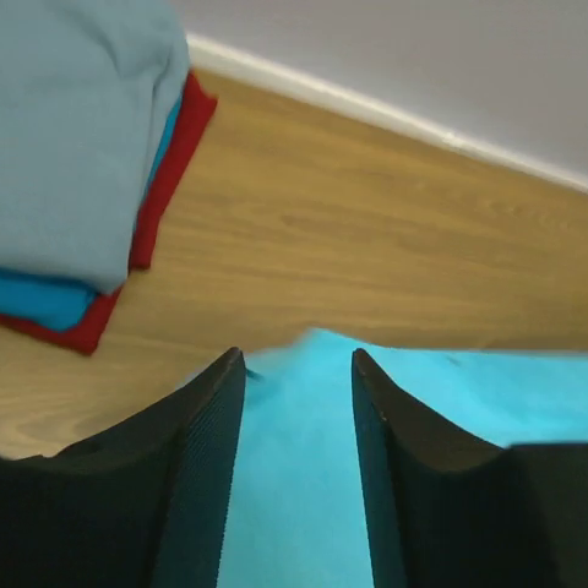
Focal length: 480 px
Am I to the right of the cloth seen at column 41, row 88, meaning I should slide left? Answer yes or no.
yes
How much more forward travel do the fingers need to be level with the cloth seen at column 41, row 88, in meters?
0.195
